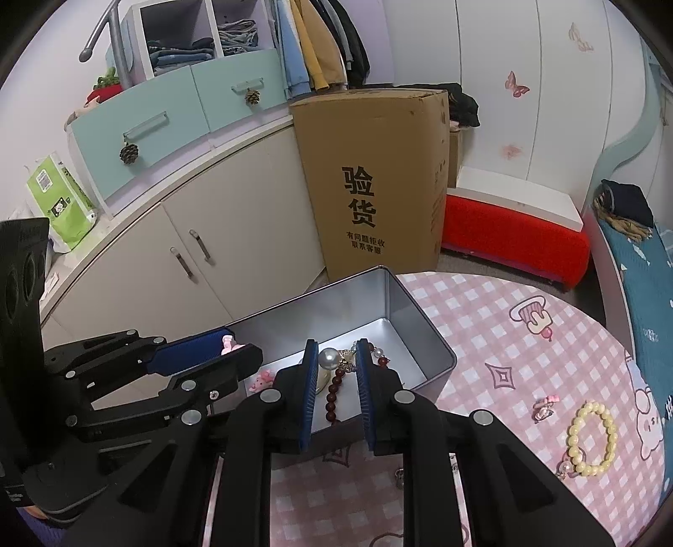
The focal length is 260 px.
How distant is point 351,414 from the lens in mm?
180

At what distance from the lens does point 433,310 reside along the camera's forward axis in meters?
0.23

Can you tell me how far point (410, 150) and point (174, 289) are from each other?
2.384 feet

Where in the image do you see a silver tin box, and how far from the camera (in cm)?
(425, 333), 16.1 cm

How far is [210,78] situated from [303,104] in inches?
12.17

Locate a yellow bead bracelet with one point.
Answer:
[589,438]

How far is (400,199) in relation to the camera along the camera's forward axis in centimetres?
75.5

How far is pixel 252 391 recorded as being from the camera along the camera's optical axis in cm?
19.8

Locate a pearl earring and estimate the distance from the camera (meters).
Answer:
(329, 358), 0.126 meters

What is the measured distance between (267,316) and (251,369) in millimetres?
56

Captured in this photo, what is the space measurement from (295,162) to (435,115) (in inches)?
19.39

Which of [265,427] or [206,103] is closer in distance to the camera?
[265,427]

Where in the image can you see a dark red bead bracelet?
[332,396]

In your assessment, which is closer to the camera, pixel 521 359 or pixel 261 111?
pixel 521 359

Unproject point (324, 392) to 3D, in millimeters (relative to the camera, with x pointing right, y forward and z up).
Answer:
(-11, 194, -88)

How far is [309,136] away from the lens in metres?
0.74

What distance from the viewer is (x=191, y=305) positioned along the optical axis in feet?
2.12

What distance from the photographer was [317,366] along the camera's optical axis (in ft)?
0.36

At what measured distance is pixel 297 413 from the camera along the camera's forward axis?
74 millimetres

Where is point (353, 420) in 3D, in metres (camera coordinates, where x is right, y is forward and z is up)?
(0.007, 0.118, -0.069)

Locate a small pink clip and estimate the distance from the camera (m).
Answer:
(545, 406), 0.144 m

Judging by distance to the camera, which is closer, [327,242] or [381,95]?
[381,95]

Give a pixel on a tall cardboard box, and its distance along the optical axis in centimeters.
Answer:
(379, 181), 74.3 centimeters
